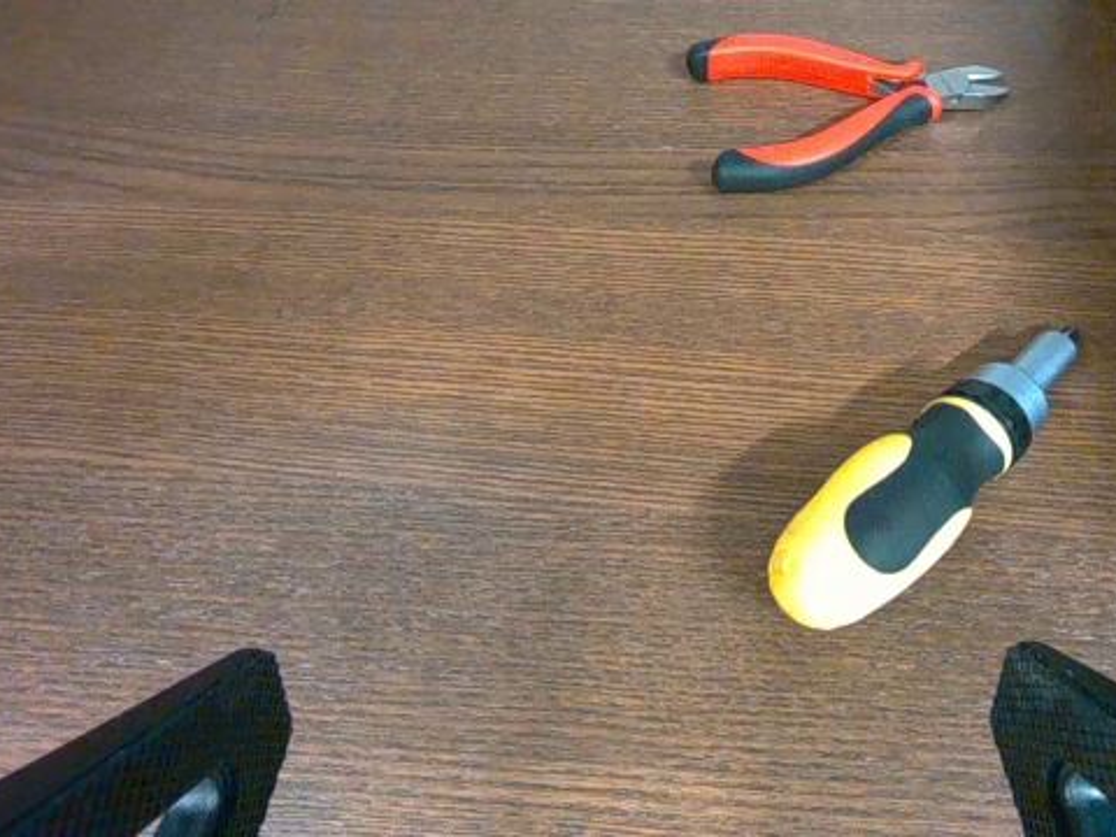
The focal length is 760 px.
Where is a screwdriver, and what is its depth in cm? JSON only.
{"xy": [880, 524], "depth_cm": 16.3}
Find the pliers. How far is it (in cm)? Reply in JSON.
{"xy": [914, 94], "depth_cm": 25.2}
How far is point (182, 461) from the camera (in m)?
0.210
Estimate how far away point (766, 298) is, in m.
0.230
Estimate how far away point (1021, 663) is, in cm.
9.0
